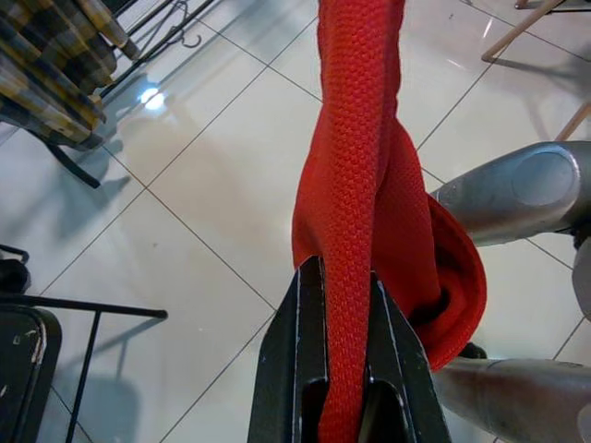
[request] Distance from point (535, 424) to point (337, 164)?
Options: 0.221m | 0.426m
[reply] 0.426m
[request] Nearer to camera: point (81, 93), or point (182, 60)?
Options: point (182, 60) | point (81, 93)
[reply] point (81, 93)
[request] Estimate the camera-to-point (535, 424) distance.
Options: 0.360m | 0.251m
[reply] 0.360m
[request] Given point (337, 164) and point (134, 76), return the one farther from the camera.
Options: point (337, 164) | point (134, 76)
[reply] point (134, 76)
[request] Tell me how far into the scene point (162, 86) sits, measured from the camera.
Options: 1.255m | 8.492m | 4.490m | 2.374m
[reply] 1.255m
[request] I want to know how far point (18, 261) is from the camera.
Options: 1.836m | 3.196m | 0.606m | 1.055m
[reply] 1.055m
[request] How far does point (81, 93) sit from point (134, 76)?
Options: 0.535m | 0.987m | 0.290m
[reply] 0.290m
